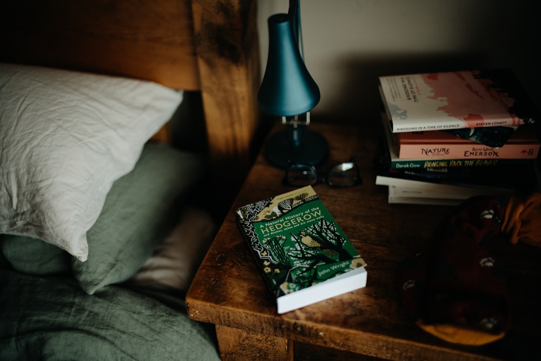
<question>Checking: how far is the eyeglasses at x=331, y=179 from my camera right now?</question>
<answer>92.1 cm.</answer>
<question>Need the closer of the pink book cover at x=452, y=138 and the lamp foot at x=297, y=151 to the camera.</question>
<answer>The pink book cover.</answer>
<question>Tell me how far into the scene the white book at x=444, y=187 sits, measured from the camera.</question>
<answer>83.9 cm.</answer>
